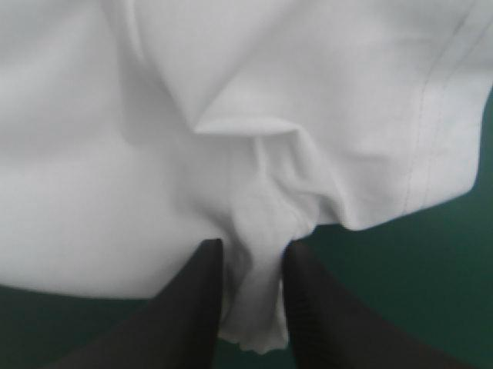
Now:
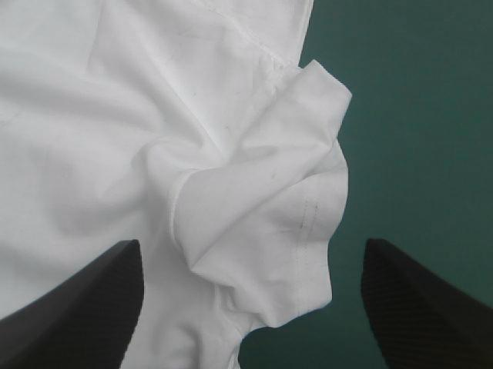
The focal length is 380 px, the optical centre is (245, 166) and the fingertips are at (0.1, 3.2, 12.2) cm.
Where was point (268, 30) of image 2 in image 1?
out of view
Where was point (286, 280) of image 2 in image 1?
[392, 155]
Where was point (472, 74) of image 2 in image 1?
out of view
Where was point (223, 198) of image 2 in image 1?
out of view
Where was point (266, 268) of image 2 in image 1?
[354, 130]
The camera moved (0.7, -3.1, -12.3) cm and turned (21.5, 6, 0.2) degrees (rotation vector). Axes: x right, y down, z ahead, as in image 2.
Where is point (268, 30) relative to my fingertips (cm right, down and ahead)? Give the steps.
Same point in image 1: out of view, so can't triangulate
Estimated depth ≈ 27.1 cm
Right of the camera = (x − centre x) × depth ÷ focal length = (268 − 245) × 27.1 ÷ 380 = 1.6 cm
Down from the camera = (y − centre y) × depth ÷ focal length = (30 − 166) × 27.1 ÷ 380 = -9.7 cm
From the fingertips = (right, down, depth) − fingertips = (1.6, -9.7, 27.1) − (0.1, 3.2, 12.2) = (1.5, -12.9, 14.9) cm
Between the fingers? no
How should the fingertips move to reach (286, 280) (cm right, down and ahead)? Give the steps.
Same point in image 1: (392, 155)
Lens distortion: small
Corrected for the turn = (392, 155) rotated by (-21.5, -6, -0.2) degrees = (355, 301)
Parallax in x = 355 − 286 = 69 px
Pixels from centre = 355 − 245 = 110 px
Depth = (focal length × move right − pixels from centre × move ahead) ÷ parallax = (380 × 0.7 − 110 × (-12.3)) ÷ 69 = (266 − (-1353)) ÷ 69 = 1619 ÷ 69 = 23.5 cm
Right of the camera = (x − centre x) × depth ÷ focal length = (286 − 245) × 23.5 ÷ 380 = 2.5 cm
Down from the camera = (y − centre y) × depth ÷ focal length = (280 − 166) × 23.5 ÷ 380 = 7.0 cm
From the fingertips = (right, down, depth) − fingertips = (2.5, 7.0, 23.5) − (0.1, 3.2, 12.2) = (2.4, 3.8, 11.3) cm
Between the fingers? no
